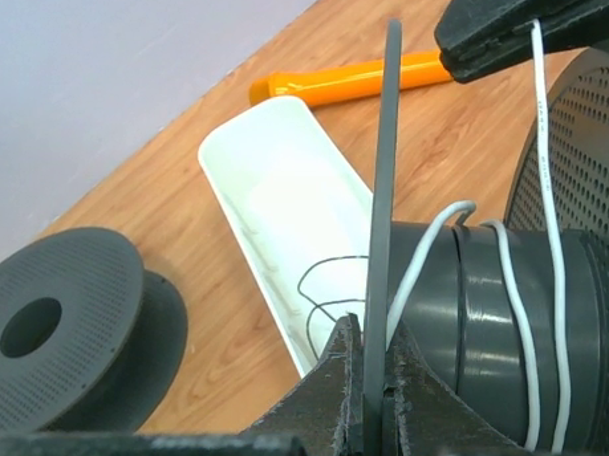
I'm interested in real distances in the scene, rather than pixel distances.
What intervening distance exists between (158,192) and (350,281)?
0.909 ft

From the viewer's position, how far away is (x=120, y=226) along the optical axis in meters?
0.632

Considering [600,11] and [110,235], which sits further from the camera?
[110,235]

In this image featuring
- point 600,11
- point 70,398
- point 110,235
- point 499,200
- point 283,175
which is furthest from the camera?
point 283,175

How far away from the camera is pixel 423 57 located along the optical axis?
573mm

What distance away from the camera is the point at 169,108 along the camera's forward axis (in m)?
0.724

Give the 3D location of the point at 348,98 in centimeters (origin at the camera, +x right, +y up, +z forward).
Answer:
(4.8, 13.5, 60.9)

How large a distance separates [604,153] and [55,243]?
49.0cm

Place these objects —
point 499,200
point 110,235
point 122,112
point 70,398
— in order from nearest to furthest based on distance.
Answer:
point 70,398, point 499,200, point 110,235, point 122,112

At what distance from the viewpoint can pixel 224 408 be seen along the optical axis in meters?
0.433

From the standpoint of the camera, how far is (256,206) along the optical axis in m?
0.561

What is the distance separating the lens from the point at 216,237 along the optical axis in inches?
22.10

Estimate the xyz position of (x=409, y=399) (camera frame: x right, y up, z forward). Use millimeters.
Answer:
(17, -28, 89)

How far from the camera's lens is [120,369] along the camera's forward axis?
471 millimetres

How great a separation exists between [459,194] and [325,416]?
0.422 m

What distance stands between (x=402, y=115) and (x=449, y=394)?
50.8cm

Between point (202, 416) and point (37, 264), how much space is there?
8.09 inches

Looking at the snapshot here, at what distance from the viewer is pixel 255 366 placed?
0.447m

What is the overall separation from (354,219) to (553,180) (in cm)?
32.5

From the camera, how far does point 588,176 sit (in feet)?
0.492

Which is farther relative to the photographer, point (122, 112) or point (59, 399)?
point (122, 112)

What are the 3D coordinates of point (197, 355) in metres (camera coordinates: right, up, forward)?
(-0.086, -0.105, 0.477)

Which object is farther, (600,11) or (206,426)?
(206,426)
